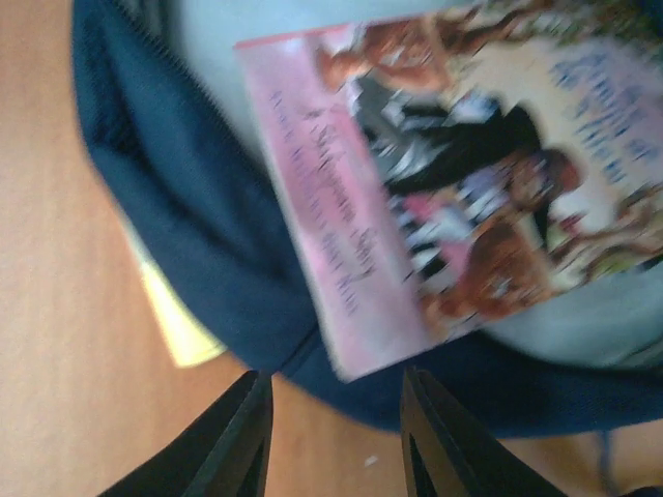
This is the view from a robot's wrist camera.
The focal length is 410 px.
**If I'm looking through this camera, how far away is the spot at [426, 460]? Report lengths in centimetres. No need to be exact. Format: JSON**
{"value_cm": 7}

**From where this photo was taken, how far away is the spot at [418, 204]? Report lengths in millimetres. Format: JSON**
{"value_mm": 150}

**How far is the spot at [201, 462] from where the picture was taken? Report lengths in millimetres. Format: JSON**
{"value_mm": 55}

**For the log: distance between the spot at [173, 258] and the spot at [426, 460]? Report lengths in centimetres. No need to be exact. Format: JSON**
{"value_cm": 12}

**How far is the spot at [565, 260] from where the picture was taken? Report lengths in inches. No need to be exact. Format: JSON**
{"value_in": 6}

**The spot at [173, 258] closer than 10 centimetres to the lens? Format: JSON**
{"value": false}

